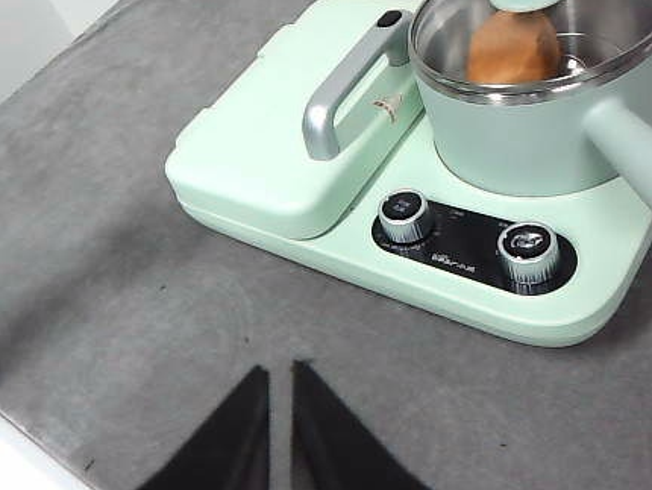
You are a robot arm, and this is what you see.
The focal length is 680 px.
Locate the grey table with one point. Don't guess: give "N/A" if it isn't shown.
(84,257)
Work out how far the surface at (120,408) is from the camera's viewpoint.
512 mm
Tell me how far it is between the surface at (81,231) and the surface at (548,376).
454 mm
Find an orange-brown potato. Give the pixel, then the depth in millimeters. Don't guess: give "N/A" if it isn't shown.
(513,47), 430 mm
